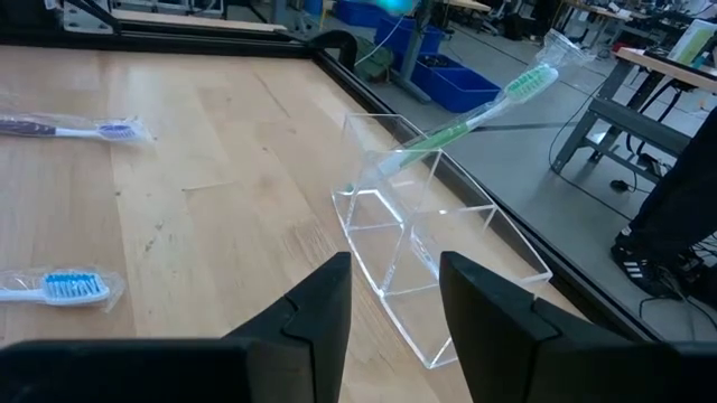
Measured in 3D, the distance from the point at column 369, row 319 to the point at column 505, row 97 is 0.17 m.
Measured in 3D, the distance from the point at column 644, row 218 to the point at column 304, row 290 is 2.28 m.
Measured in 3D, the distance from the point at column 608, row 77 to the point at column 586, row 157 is 0.82 m.
